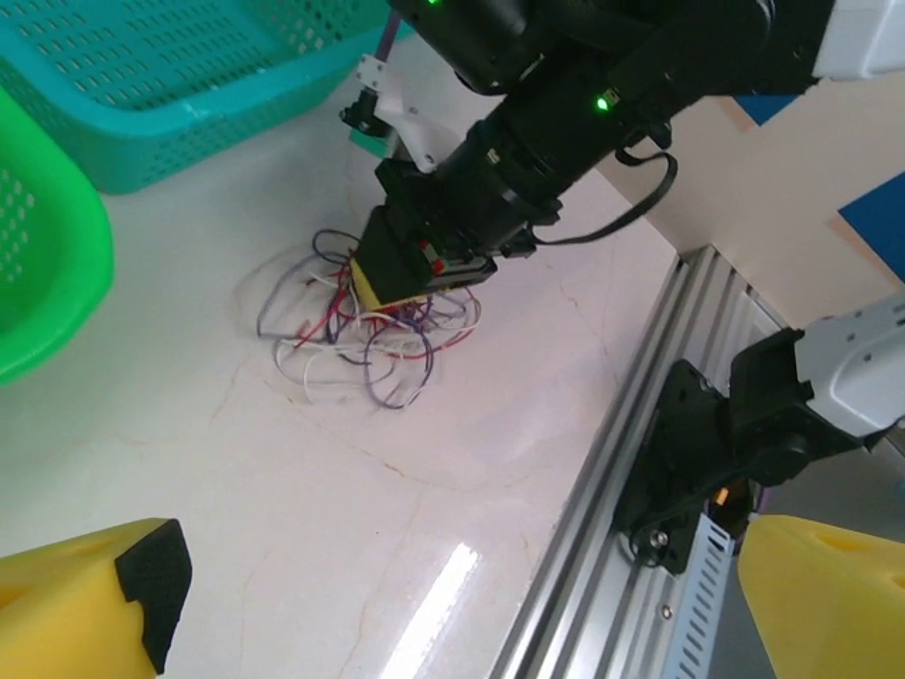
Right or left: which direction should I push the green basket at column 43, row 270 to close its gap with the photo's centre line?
right

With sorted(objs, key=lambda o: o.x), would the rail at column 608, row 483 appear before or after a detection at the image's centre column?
after

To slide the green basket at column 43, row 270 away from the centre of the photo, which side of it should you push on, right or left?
right

